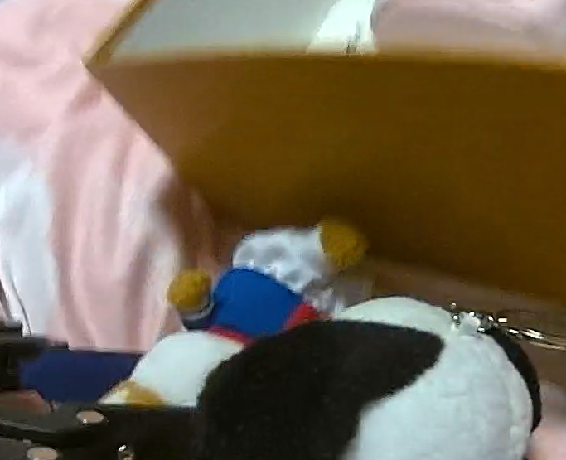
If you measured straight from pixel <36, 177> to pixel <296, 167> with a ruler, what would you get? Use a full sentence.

The actual distance between pixel <36, 177> and pixel <296, 167> is close to 15.9cm.

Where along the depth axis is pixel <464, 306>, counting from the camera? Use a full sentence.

Relative to the camera, pixel <464, 306> sits at a depth of 22.9cm.

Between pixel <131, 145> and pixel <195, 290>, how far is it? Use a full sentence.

Pixel <195, 290> and pixel <131, 145> are 14.8cm apart.

